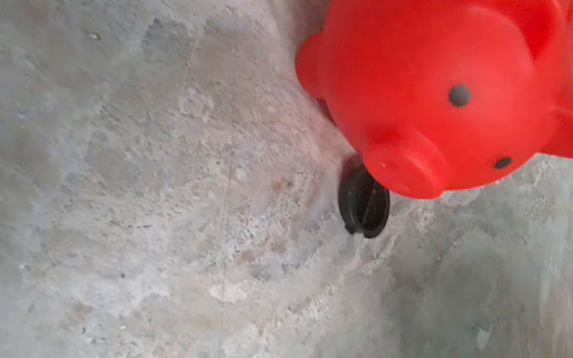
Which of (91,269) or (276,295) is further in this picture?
(276,295)

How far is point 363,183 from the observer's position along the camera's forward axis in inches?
9.57

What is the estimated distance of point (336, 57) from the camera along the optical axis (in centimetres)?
18.5

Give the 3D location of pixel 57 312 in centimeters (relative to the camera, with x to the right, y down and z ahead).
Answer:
(-7.0, 3.9, 15.2)

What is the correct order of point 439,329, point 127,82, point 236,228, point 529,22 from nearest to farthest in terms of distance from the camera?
point 529,22 → point 127,82 → point 236,228 → point 439,329

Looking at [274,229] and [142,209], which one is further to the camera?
[274,229]

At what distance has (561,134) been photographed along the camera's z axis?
173 mm

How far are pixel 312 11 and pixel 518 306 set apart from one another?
0.280m

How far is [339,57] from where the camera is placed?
0.183 meters

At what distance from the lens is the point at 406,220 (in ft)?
0.895

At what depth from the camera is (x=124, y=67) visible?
0.560 feet

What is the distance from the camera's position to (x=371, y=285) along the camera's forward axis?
0.250 m

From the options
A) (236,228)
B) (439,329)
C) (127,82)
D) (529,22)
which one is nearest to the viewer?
(529,22)

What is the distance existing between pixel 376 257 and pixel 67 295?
6.03 inches

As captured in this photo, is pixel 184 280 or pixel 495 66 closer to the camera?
pixel 495 66

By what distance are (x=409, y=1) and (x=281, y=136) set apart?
79mm

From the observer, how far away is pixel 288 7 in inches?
8.65

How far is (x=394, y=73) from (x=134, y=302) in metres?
0.117

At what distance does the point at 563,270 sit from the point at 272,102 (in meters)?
0.372

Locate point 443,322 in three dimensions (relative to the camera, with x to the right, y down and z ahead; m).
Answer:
(0.100, 0.085, 0.294)

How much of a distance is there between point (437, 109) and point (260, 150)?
77 mm

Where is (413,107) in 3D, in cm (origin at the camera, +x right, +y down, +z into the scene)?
(4.6, -2.3, 16.8)

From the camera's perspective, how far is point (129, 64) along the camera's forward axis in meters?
0.172
